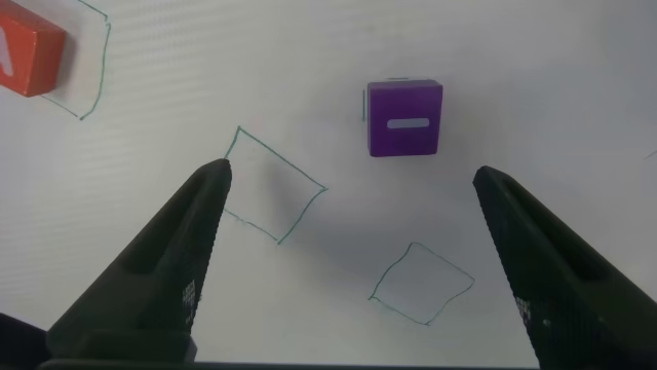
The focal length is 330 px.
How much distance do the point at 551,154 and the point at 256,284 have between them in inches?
6.85

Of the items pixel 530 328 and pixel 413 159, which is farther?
pixel 413 159

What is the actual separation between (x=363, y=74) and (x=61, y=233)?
187 millimetres

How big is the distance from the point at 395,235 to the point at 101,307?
0.475 feet

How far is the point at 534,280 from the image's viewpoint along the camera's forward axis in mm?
89

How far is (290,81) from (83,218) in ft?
0.452

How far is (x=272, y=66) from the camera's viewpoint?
14.5 centimetres

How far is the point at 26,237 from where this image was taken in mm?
188

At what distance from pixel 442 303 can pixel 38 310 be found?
0.258m

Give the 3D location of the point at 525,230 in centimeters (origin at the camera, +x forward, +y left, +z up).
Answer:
(9.3, -5.6, -1.2)

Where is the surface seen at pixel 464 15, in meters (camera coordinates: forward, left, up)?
(0.135, -0.057, 0.071)

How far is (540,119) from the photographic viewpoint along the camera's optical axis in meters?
0.154

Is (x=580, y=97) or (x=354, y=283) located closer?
(x=580, y=97)

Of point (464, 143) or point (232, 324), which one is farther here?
point (232, 324)

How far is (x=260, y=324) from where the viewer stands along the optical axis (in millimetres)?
216

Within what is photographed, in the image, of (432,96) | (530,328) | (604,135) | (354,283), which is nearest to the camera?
(530,328)

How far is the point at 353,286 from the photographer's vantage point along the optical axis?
0.659 ft

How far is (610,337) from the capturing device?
65 mm

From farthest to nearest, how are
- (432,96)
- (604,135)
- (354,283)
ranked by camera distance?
1. (354,283)
2. (604,135)
3. (432,96)

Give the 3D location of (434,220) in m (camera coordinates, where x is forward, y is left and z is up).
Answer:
(0.179, -0.059, -0.017)

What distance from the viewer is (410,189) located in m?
0.171

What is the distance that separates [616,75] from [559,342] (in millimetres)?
130

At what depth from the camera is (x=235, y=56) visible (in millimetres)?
143
